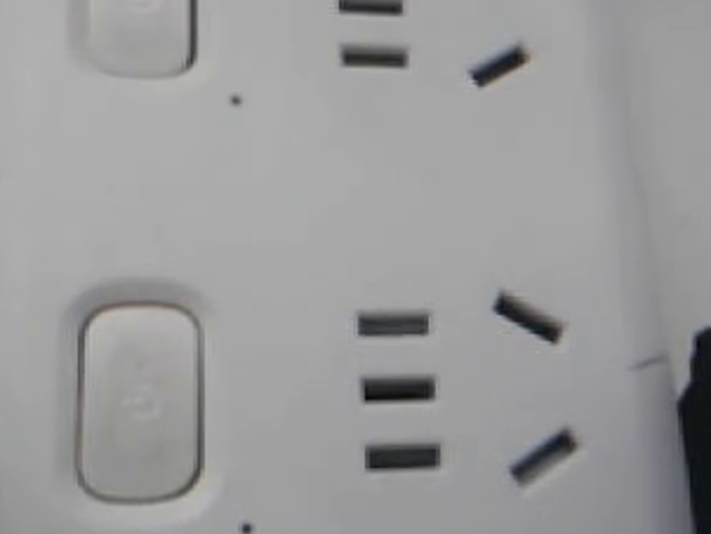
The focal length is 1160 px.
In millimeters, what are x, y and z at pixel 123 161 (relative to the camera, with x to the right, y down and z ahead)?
(-23, -10, 112)

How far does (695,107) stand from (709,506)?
0.203ft

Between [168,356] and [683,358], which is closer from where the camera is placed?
[168,356]

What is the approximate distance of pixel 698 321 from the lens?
15.2cm

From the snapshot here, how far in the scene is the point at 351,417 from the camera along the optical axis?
111 millimetres

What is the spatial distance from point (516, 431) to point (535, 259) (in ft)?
0.057

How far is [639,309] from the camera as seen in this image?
121 mm

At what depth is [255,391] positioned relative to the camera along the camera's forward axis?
0.109 metres

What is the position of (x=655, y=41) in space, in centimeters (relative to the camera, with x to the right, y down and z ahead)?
(4.2, -3.1, 16.0)

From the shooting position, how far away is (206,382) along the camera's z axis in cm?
10.9

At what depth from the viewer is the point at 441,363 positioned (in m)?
0.114

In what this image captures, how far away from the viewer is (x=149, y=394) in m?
0.108

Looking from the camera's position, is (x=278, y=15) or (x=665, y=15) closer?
(x=278, y=15)

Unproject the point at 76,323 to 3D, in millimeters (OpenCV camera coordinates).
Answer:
(-26, 5, 108)

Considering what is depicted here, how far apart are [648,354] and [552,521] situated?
0.020 meters

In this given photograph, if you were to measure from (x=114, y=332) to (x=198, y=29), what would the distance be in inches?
1.27

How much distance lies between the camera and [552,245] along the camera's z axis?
4.71 inches

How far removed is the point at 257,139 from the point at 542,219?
3.1 centimetres

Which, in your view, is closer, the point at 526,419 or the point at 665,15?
the point at 526,419

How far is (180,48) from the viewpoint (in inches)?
4.60

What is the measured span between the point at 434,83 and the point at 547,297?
25mm
